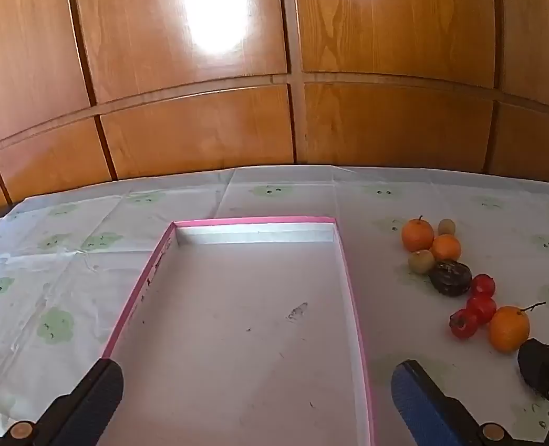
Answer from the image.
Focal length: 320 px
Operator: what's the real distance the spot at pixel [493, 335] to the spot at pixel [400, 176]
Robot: Around 34.3 centimeters
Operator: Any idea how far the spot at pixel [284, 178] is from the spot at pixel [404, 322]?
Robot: Around 31.9 centimeters
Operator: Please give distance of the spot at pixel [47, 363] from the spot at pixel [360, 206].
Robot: Around 42.1 centimeters
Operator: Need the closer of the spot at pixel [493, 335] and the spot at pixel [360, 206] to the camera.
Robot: The spot at pixel [493, 335]
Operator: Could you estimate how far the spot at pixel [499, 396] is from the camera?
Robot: Around 18.1 centimeters
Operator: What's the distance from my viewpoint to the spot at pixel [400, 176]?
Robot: Around 51.5 centimeters
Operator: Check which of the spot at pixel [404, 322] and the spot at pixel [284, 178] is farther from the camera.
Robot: The spot at pixel [284, 178]
